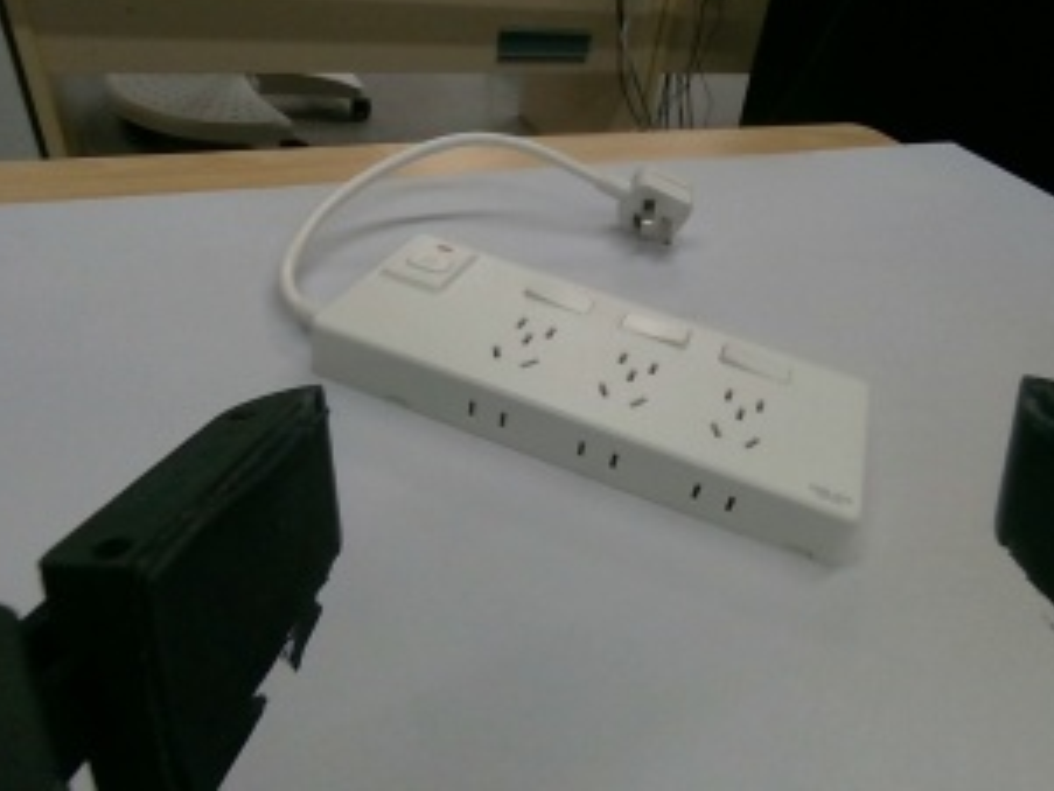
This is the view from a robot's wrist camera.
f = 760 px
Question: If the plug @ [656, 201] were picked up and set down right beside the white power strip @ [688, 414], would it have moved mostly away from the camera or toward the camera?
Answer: toward the camera

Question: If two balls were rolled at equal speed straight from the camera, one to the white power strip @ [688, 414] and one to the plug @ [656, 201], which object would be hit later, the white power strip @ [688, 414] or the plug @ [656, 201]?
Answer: the plug

